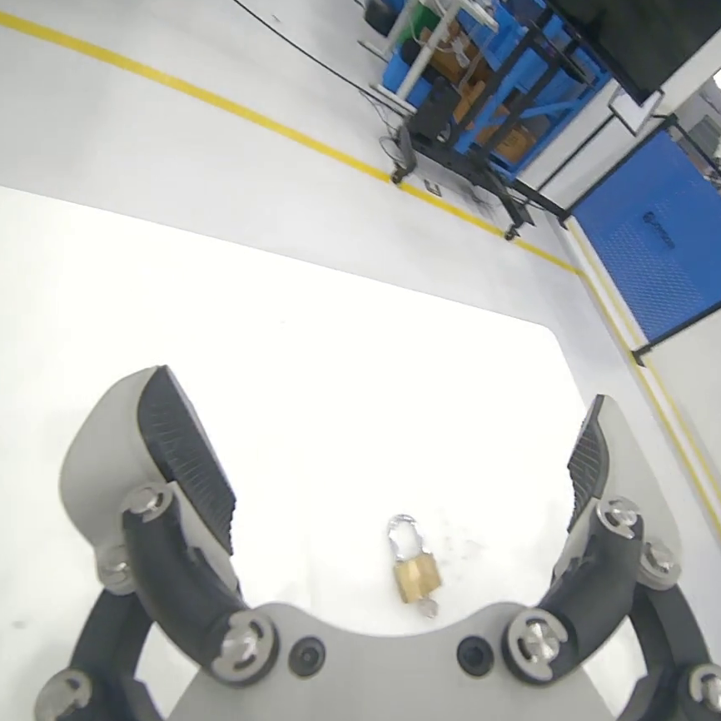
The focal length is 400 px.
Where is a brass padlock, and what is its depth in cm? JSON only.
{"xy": [415, 569], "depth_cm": 37.1}
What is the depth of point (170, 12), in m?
1.708
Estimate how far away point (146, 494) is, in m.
0.079
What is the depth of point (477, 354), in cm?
61.4
